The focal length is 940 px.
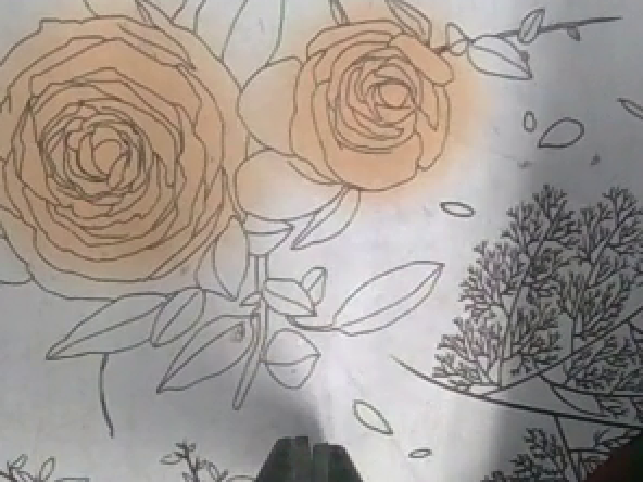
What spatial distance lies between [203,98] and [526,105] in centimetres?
5.3

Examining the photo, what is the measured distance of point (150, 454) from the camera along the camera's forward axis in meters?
0.144

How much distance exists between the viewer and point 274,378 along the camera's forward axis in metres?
0.149

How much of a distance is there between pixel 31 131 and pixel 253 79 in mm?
33

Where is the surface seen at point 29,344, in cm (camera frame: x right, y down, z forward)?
(-4.3, 1.5, 13.7)

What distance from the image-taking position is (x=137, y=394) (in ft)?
0.468

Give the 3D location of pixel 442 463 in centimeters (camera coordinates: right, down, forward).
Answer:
(2.1, 3.9, 15.9)

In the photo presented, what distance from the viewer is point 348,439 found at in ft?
0.503

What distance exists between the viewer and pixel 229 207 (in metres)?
0.144

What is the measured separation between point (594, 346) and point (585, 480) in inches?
1.00

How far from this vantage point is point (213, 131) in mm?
142

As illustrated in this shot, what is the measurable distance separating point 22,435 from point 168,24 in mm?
64

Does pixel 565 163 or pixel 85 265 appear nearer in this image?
pixel 85 265

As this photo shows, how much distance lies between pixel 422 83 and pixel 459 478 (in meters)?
0.067

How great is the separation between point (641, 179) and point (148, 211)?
0.278 feet

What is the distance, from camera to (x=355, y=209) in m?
0.149

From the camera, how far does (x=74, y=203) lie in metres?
0.137

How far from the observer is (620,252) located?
164 mm

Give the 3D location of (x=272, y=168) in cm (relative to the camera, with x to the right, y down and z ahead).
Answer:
(-0.7, -1.1, 14.5)
